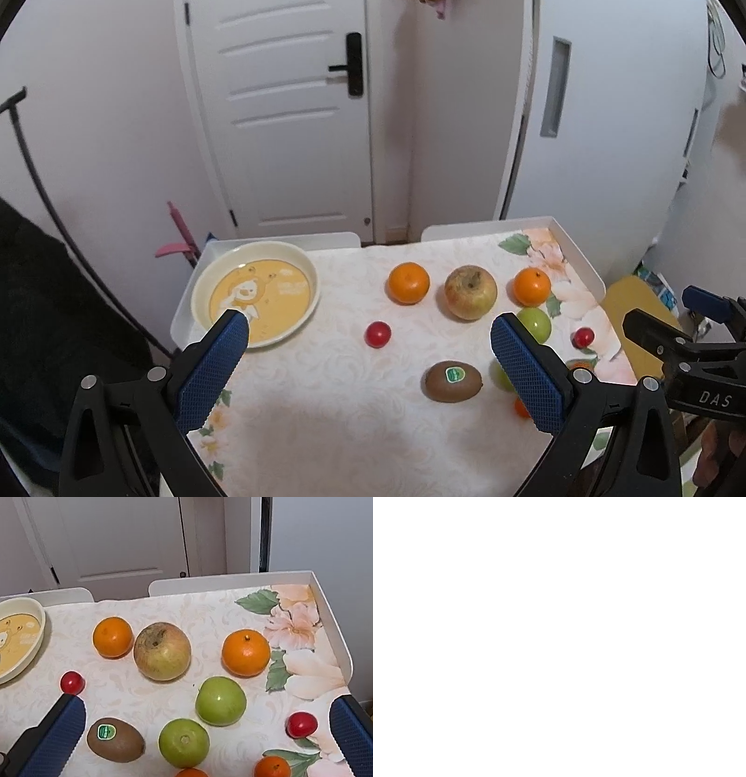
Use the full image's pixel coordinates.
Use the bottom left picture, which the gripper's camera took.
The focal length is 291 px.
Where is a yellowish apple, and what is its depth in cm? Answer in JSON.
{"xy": [163, 651], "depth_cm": 32.9}
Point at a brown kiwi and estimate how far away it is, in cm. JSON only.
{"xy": [115, 740], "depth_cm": 27.4}
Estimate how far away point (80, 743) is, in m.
0.30
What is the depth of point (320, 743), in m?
0.28
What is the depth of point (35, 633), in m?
0.44
